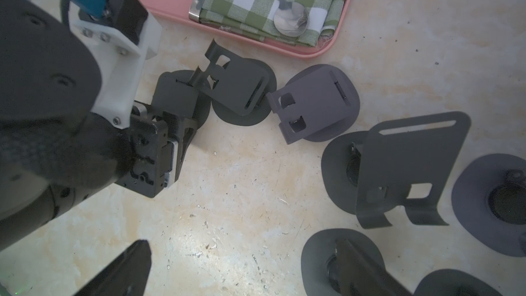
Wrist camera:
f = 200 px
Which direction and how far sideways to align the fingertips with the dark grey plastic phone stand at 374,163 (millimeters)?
Right 89 millimeters
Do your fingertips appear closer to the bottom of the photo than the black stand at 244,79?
Yes
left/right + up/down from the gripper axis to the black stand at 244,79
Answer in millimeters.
Left 1 millimeter and up 37 millimeters
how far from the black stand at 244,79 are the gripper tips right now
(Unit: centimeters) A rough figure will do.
18 centimeters
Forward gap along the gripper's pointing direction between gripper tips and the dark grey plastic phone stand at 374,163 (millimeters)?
50 millimeters
